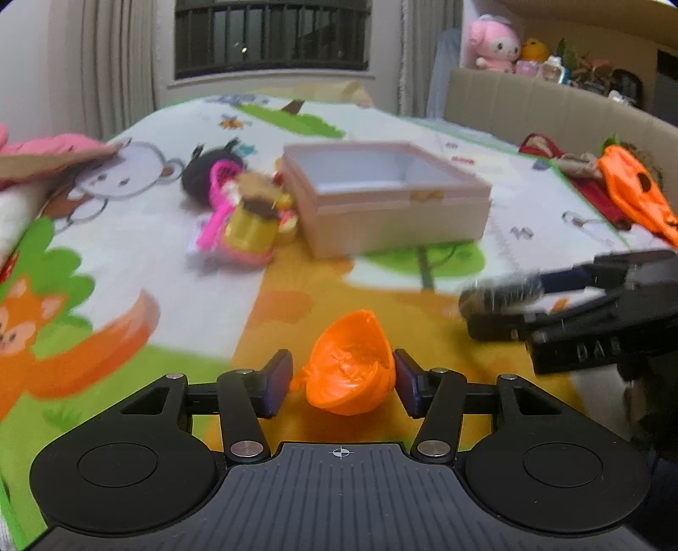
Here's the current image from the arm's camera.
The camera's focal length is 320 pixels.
How far is pixel (194, 74) from where the picture was taken? -> about 1.572 m
How far is pixel (485, 192) from where the picture was taken? -> about 0.304 m
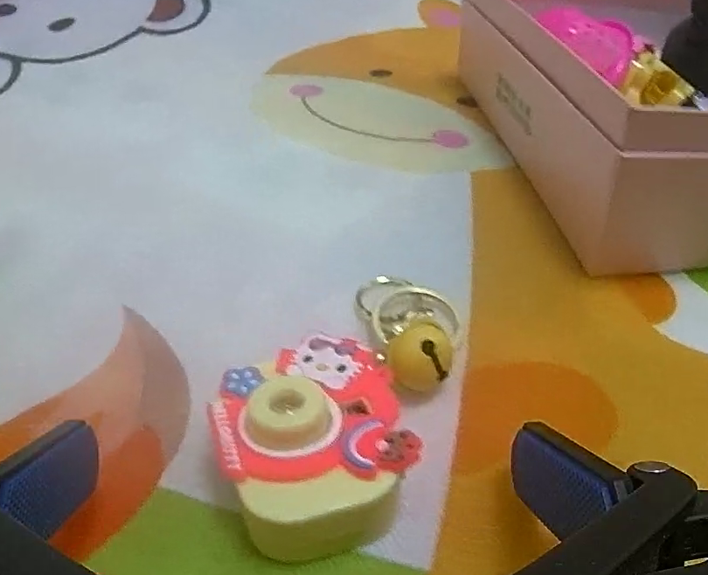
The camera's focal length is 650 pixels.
How far is pixel (707, 245) from where the picture was taken? -> about 0.225 m
How far is pixel (113, 445) from where the picture was taken? -> about 0.168 m
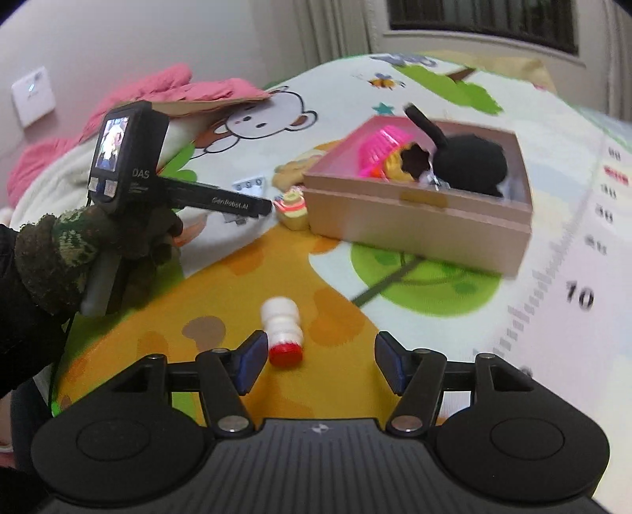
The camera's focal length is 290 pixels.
How far is pixel (448, 496) from where the picture was taken? -> about 0.034 m
How far is pixel (493, 140) from where the picture was taken? -> about 0.295 m
